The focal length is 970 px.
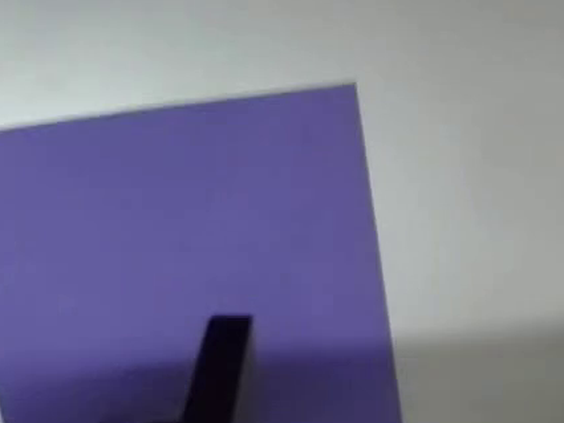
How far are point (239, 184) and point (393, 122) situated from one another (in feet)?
0.33

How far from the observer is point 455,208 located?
609 millimetres

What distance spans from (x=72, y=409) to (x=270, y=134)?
0.22m

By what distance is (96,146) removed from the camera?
59.2cm

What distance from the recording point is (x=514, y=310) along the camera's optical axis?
63.0cm

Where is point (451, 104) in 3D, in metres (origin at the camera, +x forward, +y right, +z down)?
(0.590, 0.104, -0.065)

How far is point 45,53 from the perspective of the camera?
0.58 meters

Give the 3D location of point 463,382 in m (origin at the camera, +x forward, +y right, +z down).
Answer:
(0.644, 0.122, 0.115)

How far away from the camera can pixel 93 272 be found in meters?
0.61

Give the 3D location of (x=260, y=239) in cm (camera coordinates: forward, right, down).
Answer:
(61.1, -1.3, 1.8)

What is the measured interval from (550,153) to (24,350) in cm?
35.5

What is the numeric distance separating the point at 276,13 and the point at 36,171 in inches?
6.78

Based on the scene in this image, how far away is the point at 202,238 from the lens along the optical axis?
61.0 cm

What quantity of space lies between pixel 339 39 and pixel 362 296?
0.16 metres

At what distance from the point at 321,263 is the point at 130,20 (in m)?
0.19

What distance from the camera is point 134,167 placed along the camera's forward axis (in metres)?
0.60

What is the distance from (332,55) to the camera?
22.82 inches

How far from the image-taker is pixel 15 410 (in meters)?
0.64
